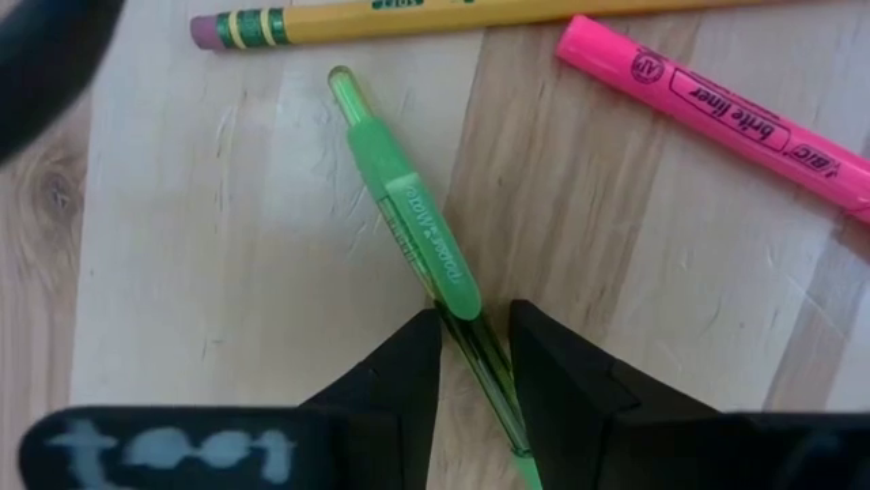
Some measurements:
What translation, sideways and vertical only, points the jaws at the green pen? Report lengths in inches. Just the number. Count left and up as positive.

[+0.6, +1.3]

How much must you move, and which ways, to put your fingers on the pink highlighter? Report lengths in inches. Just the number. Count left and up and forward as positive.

[-1.5, +2.1, -0.6]

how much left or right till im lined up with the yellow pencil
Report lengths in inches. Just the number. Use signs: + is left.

+0.6

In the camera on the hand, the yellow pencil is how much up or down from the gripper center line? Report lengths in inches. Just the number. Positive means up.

+2.6

